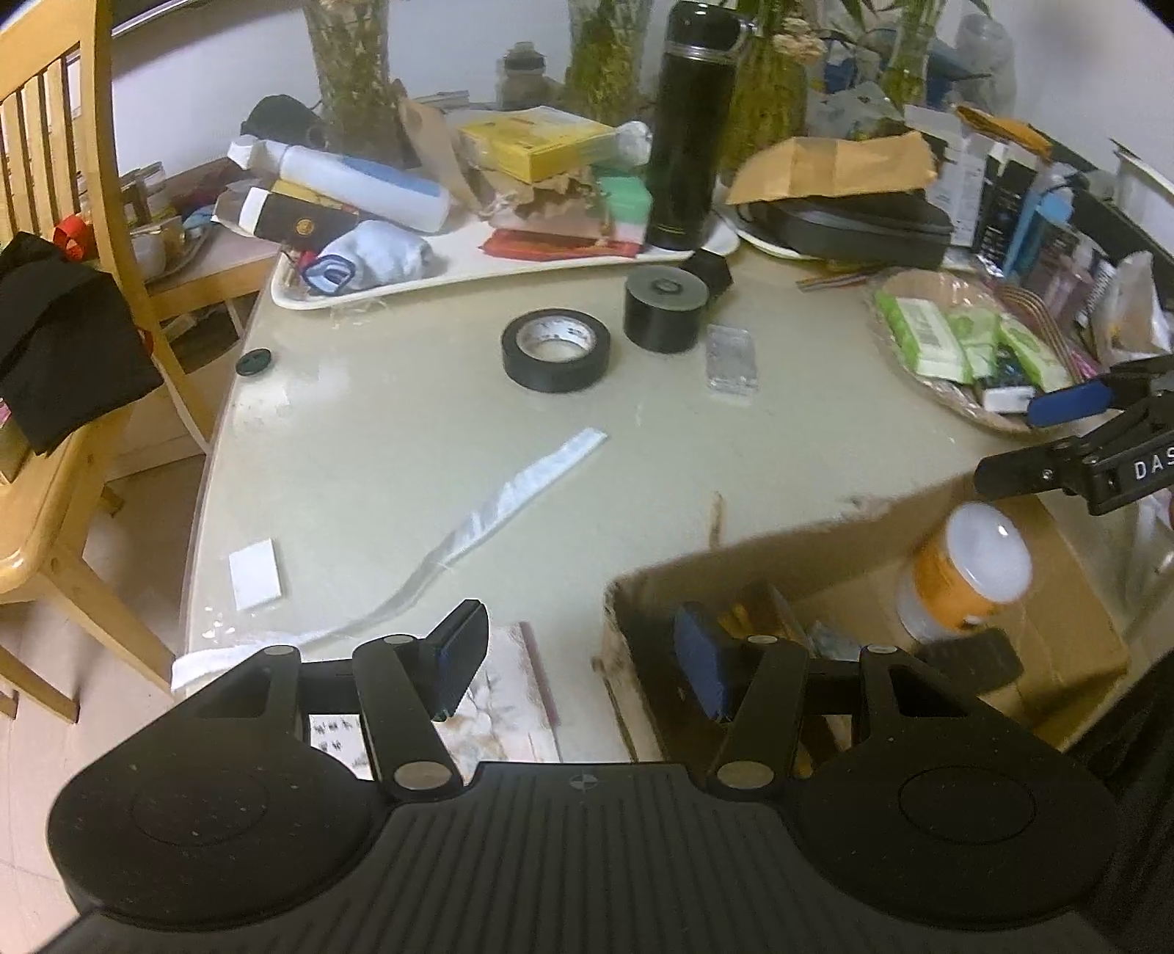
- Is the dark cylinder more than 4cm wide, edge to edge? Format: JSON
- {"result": true}
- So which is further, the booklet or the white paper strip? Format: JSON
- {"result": "white paper strip"}
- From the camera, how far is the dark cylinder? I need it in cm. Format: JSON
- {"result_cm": 34.8}
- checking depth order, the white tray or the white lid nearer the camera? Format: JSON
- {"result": "white lid"}
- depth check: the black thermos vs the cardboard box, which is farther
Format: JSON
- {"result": "black thermos"}
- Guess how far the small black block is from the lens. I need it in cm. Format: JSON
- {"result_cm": 20.8}
